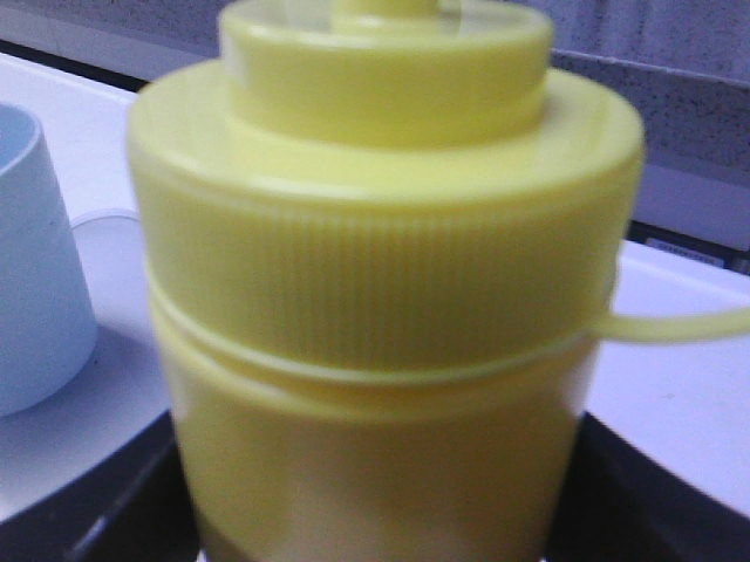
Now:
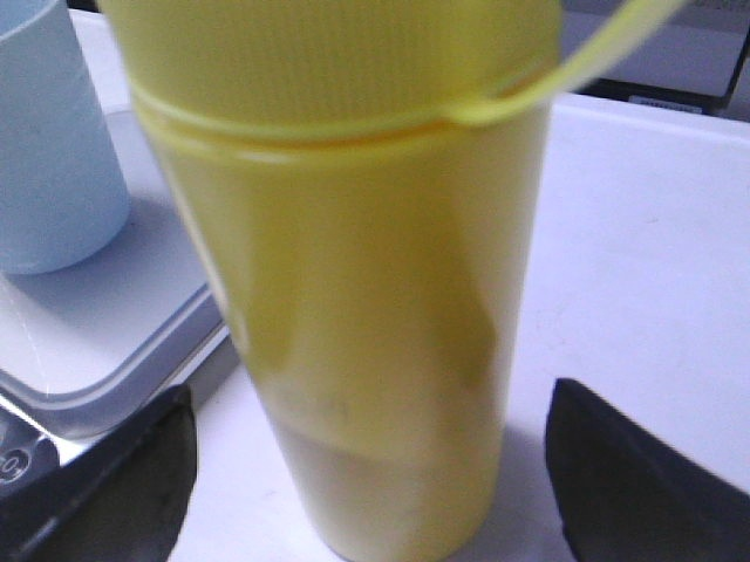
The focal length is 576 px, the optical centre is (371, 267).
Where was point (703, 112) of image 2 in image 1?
[725, 266]
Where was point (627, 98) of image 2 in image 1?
[644, 241]
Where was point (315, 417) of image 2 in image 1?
out of view
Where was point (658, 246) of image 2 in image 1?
[672, 430]
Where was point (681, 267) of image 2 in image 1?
[698, 461]
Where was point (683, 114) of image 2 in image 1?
[704, 266]
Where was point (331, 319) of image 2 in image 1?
out of view
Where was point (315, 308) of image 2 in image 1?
out of view
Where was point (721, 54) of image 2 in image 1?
[747, 211]
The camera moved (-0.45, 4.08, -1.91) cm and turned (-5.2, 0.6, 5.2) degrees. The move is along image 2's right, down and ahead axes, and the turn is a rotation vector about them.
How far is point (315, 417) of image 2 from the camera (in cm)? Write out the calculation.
In image 1: out of view, so can't triangulate
Depth ≈ 11.6 cm
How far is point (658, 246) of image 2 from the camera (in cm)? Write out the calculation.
In image 1: (672, 430)
Lens distortion: small
Without the rotation = (672, 430) rotated by (5.2, -0.6, -5.2) degrees = (670, 347)
Disparity in y = 347 − 246 = 101 px
Pixels from centre = 347 − 267 = 80 px
Depth = (focal length × move down − pixels from centre × move ahead) / disparity = (576 × 4.08 − 80 × (-1.91)) / 101 = (2350.08 − (-152.8)) / 101 = 2502.88 / 101 = 24.8 cm
